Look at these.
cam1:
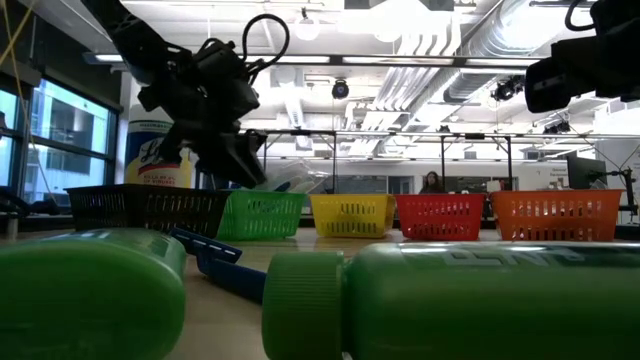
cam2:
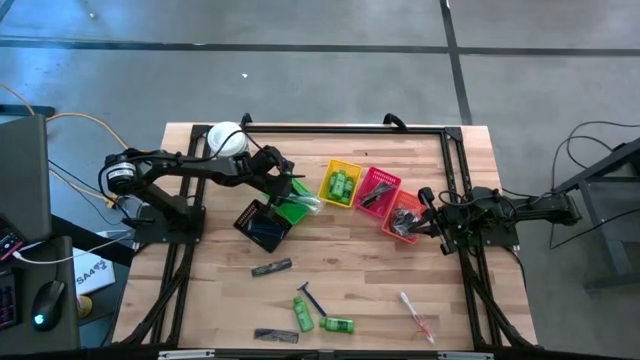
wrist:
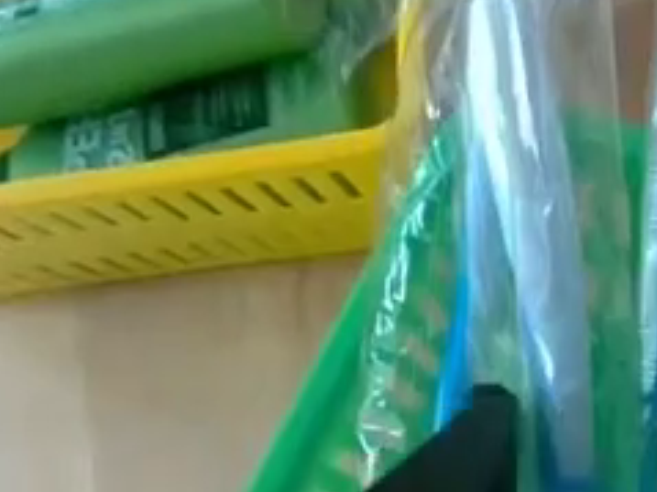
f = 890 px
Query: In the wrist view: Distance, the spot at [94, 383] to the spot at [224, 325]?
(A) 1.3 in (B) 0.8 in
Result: A
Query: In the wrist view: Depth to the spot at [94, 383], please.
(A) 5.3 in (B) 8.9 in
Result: B
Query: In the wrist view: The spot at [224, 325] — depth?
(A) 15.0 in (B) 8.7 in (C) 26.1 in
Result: B
